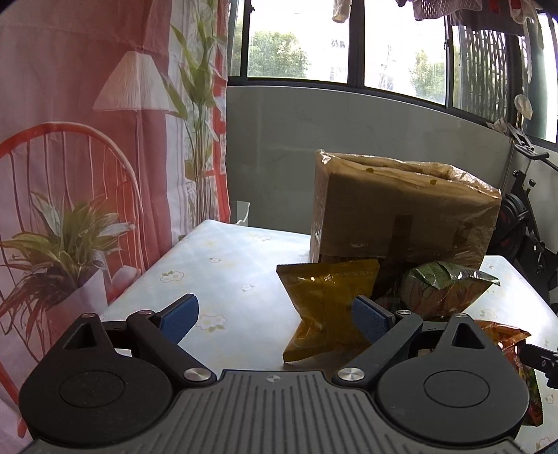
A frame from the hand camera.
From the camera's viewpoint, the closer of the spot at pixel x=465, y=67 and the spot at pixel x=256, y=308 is the spot at pixel x=256, y=308.
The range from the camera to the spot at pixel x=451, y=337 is 69 mm.
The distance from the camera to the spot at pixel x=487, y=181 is 1470 mm.
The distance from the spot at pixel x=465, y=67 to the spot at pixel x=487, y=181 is 927 mm.
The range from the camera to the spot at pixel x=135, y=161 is 439 mm.
